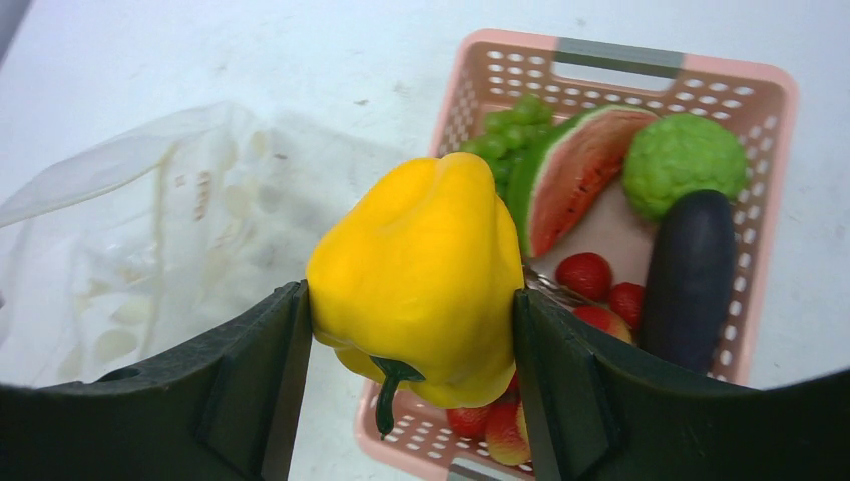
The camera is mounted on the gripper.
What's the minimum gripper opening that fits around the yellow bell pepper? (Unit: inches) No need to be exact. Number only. 3
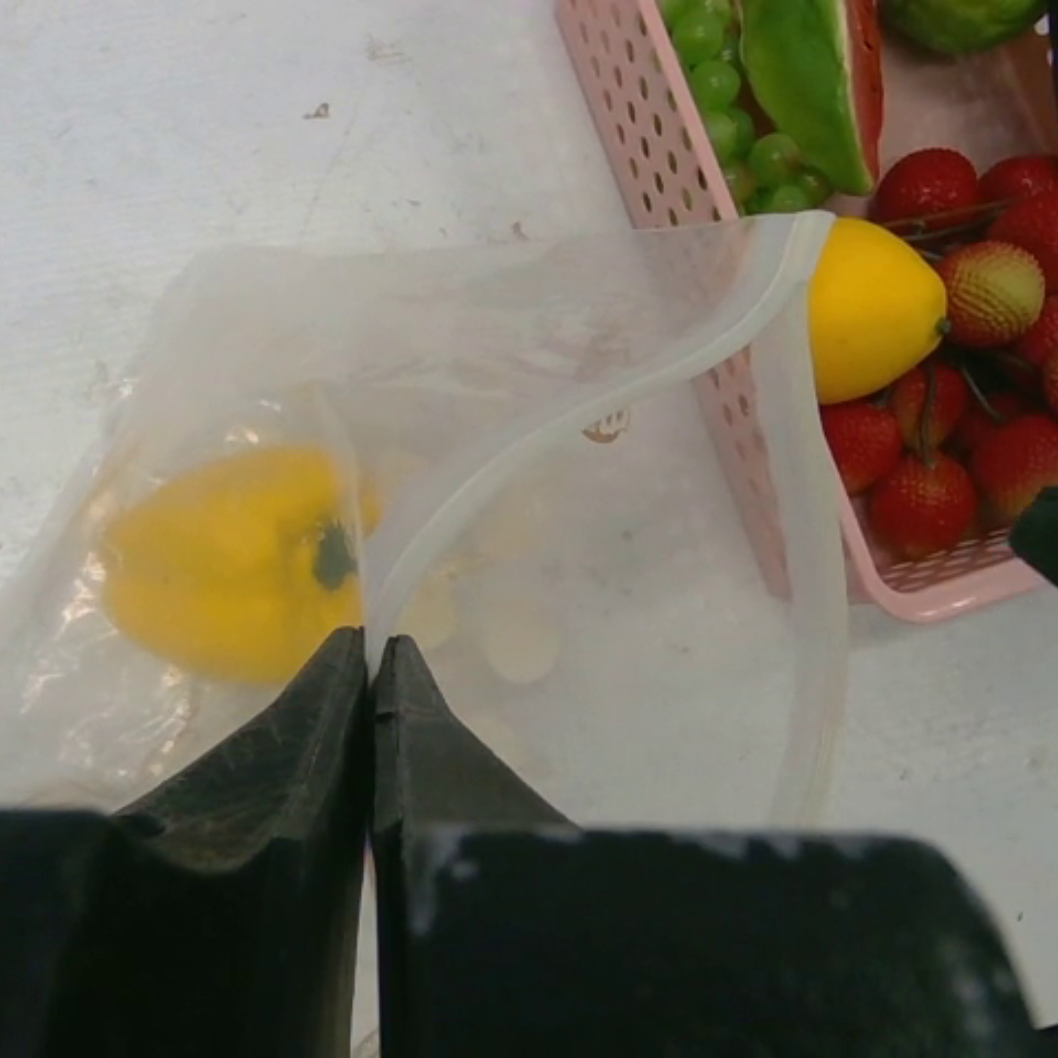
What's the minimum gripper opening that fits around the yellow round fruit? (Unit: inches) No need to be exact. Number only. 2
